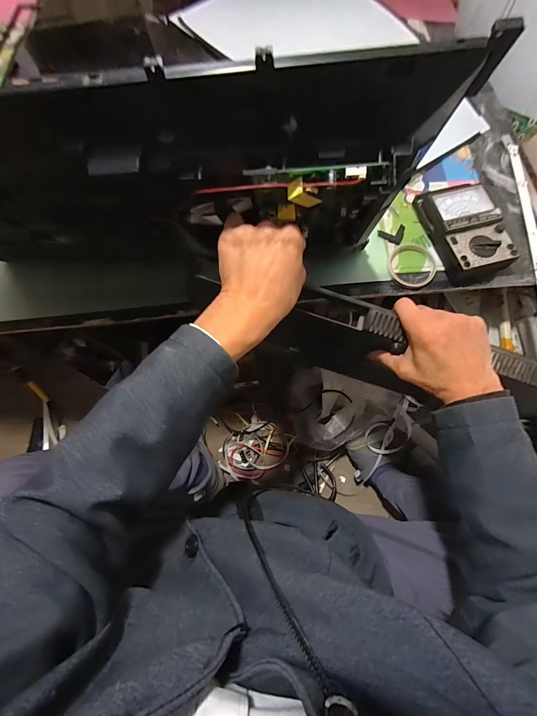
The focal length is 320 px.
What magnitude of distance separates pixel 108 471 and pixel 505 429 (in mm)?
374

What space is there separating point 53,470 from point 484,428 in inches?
15.48

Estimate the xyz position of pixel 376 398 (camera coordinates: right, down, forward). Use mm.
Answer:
(253, 95, 749)

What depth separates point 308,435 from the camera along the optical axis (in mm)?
739

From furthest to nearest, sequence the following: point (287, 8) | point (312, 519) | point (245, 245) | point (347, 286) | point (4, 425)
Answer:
point (4, 425)
point (287, 8)
point (347, 286)
point (312, 519)
point (245, 245)

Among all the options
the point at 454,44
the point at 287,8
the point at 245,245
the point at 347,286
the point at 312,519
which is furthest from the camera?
the point at 287,8

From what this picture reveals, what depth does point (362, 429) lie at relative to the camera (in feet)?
2.244

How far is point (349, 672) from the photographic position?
17.9 centimetres

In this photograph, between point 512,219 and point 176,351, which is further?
point 512,219

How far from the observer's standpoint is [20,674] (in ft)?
0.579

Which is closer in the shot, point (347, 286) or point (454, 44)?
point (454, 44)

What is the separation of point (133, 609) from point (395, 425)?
0.581 m

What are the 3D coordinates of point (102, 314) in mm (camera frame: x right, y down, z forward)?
(-317, -83, 609)

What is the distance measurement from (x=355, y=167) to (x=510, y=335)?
2.108ft

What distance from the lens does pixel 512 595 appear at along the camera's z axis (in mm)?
288

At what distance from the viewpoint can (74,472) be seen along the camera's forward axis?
0.242 metres

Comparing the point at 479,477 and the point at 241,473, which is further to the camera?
the point at 241,473

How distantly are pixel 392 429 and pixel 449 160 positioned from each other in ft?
1.917

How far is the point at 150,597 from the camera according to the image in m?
0.272

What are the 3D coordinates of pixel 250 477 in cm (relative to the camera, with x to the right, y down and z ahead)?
(-4.2, 28.5, 76.0)

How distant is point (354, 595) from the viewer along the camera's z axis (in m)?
0.226

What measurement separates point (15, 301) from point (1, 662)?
2.159 ft

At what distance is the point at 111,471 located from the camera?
25.1 centimetres
